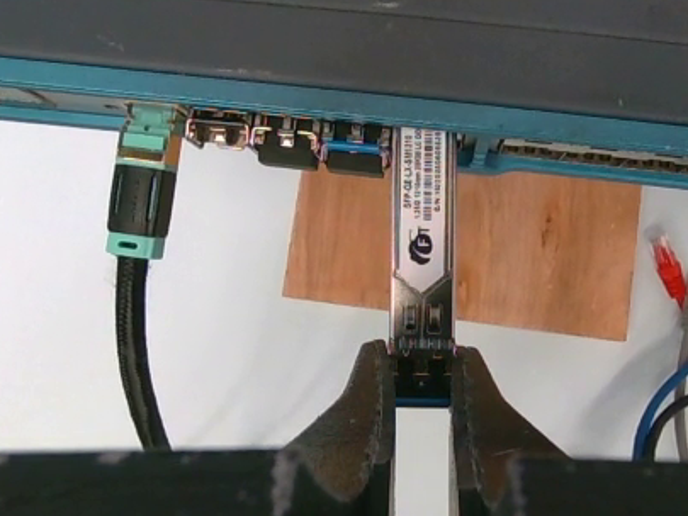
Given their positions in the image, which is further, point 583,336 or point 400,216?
point 583,336

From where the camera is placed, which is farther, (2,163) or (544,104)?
(2,163)

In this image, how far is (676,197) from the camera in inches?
15.91

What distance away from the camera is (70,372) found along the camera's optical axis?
456 mm

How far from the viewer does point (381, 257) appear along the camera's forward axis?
1.395 feet

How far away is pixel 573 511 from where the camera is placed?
0.039 metres

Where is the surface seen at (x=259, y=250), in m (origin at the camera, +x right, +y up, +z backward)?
(-0.054, 0.005, -0.444)

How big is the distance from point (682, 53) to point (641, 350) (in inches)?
12.75

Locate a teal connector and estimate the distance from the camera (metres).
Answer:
[140,201], 0.159 metres

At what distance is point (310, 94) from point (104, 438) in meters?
0.381

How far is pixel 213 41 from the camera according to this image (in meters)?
0.132

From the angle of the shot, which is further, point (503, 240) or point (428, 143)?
point (503, 240)

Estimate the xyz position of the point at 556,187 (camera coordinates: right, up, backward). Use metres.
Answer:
(0.135, 0.045, -0.412)

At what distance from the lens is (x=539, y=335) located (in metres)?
0.411

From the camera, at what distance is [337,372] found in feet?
1.411

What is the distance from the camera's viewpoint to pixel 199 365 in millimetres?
443

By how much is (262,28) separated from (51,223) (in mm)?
379

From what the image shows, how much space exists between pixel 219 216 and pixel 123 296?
0.287 meters

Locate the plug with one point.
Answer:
(422, 252)
